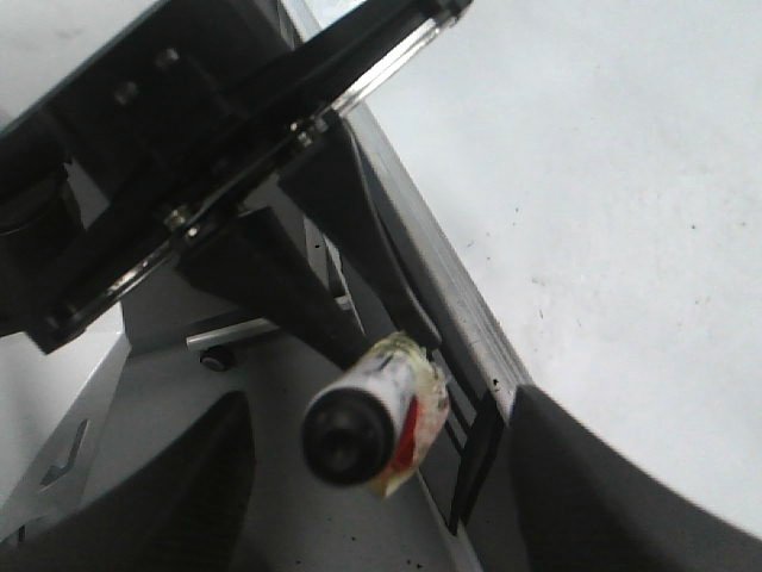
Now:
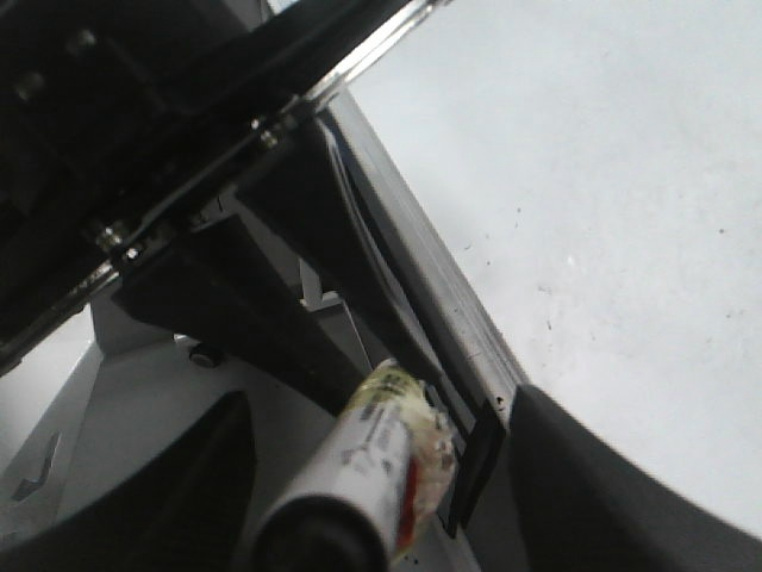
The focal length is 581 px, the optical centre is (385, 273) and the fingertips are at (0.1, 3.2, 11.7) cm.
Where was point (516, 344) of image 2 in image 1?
[511, 332]
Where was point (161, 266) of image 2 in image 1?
[216, 242]
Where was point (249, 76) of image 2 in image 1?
[289, 85]
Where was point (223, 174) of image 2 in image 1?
[264, 169]
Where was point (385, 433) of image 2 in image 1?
[395, 366]
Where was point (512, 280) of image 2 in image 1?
[509, 273]
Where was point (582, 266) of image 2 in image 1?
[572, 259]
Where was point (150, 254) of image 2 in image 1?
[205, 234]
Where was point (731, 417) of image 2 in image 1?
[697, 392]
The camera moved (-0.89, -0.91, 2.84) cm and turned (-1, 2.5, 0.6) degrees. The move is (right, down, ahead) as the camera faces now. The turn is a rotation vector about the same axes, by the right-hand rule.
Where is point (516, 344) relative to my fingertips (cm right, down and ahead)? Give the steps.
Same point in image 1: (511, 332)
Lens distortion: small
Corrected for the turn = (511, 332) rotated by (1, -2.5, -0.6) degrees = (485, 320)
Shift in x = 485 − 516 = -31 px
Pixels from centre = 485 − 385 = 100 px
Depth = (focal length × move right − pixels from centre × move ahead) ÷ shift = (581 × (-0.89) − 100 × 2.84) ÷ (-31) = (-517.09 − 284) ÷ (-31) = -801.09 ÷ (-31) = 25.8 cm
Right of the camera = (x − centre x) × depth ÷ focal length = (516 − 385) × 25.8 ÷ 581 = 5.8 cm
Down from the camera = (y − centre y) × depth ÷ focal length = (344 − 273) × 25.8 ÷ 581 = 3.2 cm
Offset = (right, down, depth) − fingertips = (5.8, 3.2, 25.8) − (0.1, 3.2, 11.7) = (5.7, 0.0, 14.1) cm
Would the fingertips close on that exact spot? no
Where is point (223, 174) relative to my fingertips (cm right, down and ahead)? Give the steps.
Same point in image 1: (264, 169)
Lens distortion: small
Corrected for the turn = (264, 169) rotated by (1, -2.5, -0.6) degrees = (236, 159)
Shift in y = 159 − 174 = -15 px
Pixels from centre = 159 − 273 = -114 px
Depth = (focal length × move down − pixels from centre × move ahead) ÷ shift = (581 × (-0.91) − (-114) × 2.84) ÷ (-15) = (-528.71 − (-323.76)) ÷ (-15) = -204.95 ÷ (-15) = 13.7 cm
Right of the camera = (x − centre x) × depth ÷ focal length = (223 − 385) × 13.7 ÷ 581 = -3.8 cm
Down from the camera = (y − centre y) × depth ÷ focal length = (174 − 273) × 13.7 ÷ 581 = -2.3 cm
Offset = (right, down, depth) − fingertips = (-3.8, -2.3, 13.7) − (0.1, 3.2, 11.7) = (-3.9, -5.5, 2.0) cm
Would the fingertips close on that exact spot? no
